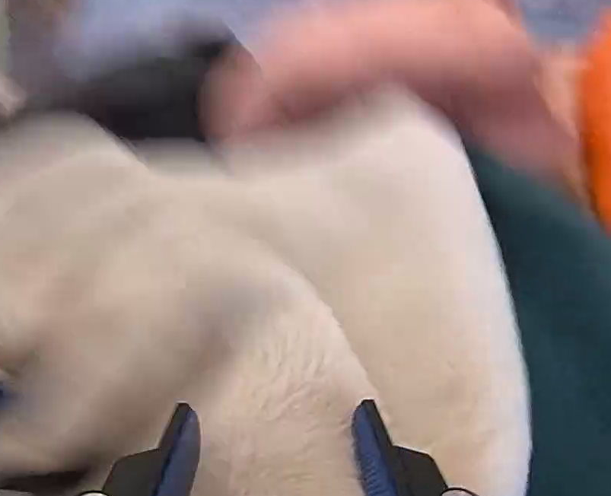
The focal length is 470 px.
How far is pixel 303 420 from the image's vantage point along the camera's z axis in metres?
0.112

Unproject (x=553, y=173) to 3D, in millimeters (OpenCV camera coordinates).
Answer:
(142, -46, 239)

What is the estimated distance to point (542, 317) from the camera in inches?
6.95

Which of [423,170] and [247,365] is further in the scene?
[423,170]

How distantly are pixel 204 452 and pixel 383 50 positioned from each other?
22.3 centimetres

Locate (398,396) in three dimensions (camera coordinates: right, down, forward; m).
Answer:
(0.026, 0.040, 0.120)

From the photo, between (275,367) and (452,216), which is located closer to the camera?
(275,367)

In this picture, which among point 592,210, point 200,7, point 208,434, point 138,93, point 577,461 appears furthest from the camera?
point 200,7

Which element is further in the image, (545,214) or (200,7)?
(200,7)

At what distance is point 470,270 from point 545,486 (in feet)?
0.264

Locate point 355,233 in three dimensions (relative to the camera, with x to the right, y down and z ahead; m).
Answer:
(0.018, -0.005, 0.164)

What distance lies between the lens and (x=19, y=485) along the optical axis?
0.312 ft

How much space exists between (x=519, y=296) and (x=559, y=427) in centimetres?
6.1

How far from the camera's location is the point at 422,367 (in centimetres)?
12.5

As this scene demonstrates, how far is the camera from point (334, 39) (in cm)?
25.9

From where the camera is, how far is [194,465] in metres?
0.100

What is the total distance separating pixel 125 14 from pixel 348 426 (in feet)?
3.347

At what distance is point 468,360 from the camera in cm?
12.3

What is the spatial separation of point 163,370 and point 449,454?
0.082m

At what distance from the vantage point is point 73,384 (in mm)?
124

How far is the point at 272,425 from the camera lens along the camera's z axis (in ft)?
0.364

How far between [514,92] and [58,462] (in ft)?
0.895

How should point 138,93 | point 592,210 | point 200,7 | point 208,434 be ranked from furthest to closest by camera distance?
point 200,7 → point 138,93 → point 592,210 → point 208,434
